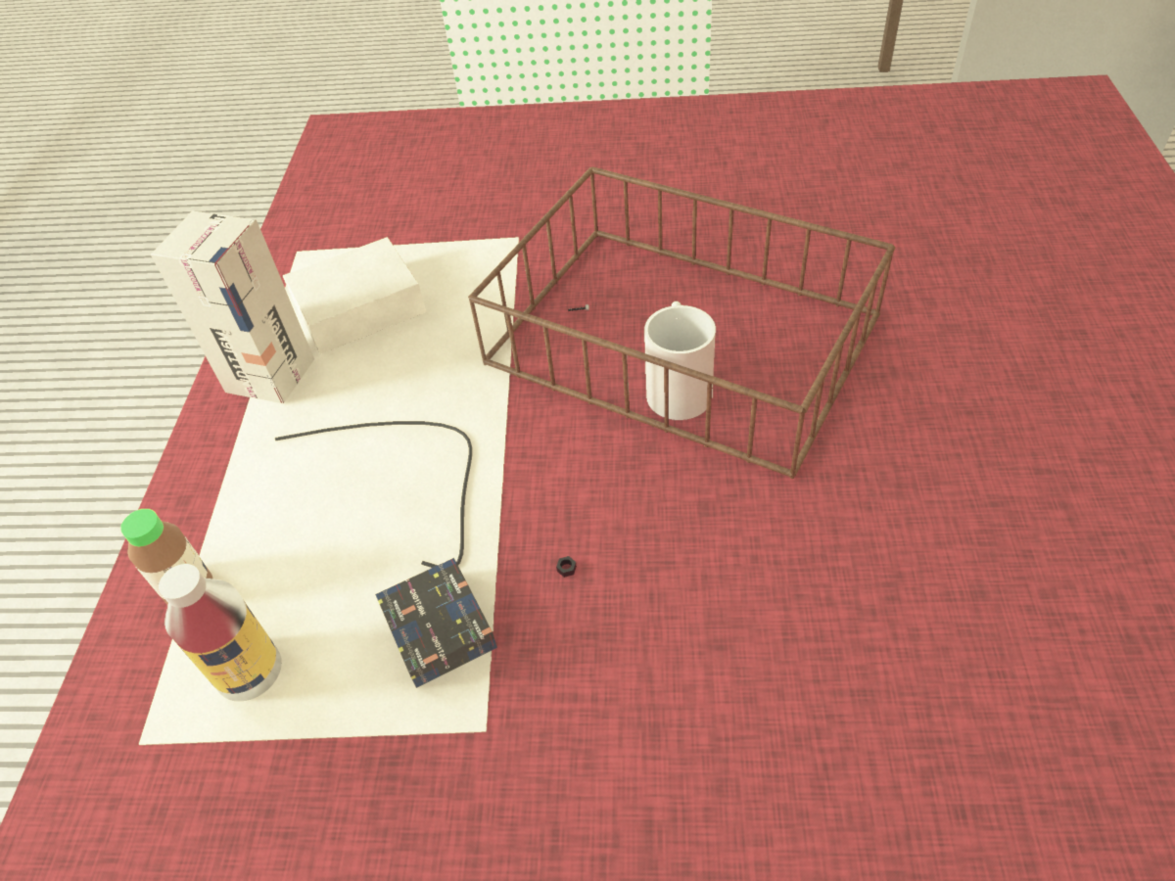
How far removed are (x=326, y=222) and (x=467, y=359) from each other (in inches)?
13.85

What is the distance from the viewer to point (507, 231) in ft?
3.833

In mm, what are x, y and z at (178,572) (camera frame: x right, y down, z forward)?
(-307, 99, 678)

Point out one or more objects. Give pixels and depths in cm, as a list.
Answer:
- nut (565, 562): 82.9 cm

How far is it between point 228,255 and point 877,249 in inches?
28.83

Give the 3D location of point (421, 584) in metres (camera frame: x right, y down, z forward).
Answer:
(-0.146, 0.127, 0.794)

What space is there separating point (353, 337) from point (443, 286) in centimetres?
13.0

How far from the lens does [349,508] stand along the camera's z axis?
35.04 inches

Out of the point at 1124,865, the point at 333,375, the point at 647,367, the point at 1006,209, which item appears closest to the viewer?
the point at 1124,865

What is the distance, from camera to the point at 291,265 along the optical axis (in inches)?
45.42

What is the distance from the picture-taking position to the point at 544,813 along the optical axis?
0.687m

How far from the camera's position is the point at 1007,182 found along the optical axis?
3.807 feet

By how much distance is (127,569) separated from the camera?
2.832ft

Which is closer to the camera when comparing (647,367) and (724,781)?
(724,781)

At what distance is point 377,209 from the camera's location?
122.0cm

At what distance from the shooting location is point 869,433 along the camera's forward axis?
90.7 cm

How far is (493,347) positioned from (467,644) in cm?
38.0

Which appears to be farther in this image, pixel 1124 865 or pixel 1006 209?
pixel 1006 209
